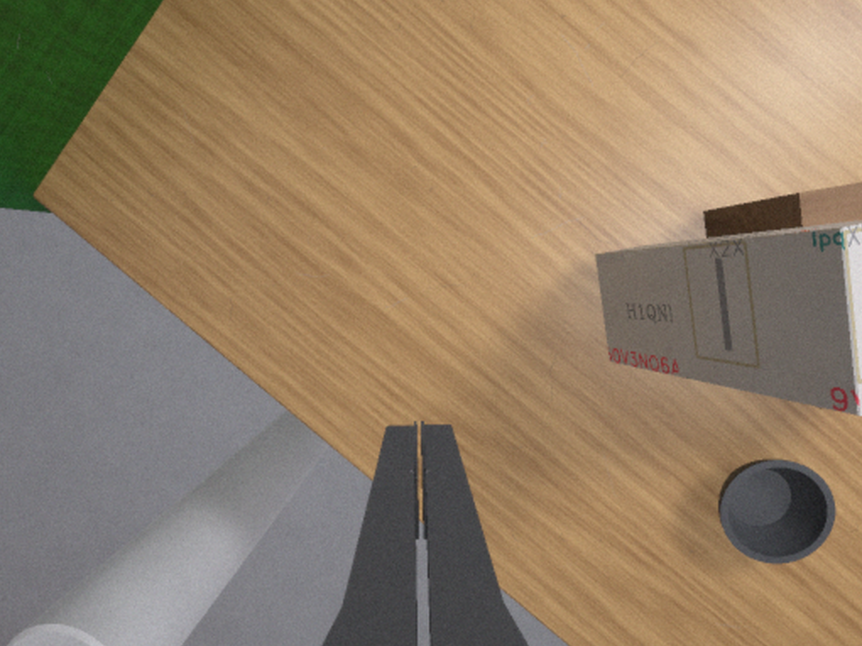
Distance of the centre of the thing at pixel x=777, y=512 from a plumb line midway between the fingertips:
19.6 centimeters
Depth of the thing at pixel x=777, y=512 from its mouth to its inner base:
1.8 centimeters
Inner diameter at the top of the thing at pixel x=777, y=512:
4.9 centimeters
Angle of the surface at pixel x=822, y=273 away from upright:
21 deg
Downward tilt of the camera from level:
82 deg
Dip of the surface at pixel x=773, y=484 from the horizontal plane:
1 deg
